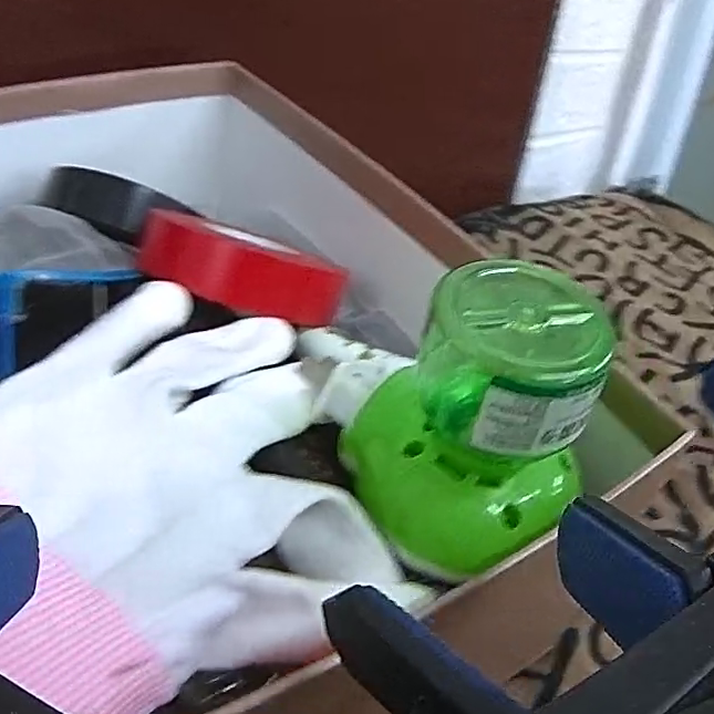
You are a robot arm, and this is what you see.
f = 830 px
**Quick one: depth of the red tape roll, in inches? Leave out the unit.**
10.3

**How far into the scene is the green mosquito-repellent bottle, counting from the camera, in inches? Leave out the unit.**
7.8

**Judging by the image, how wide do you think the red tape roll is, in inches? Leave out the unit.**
1.0

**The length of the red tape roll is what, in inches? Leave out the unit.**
2.7

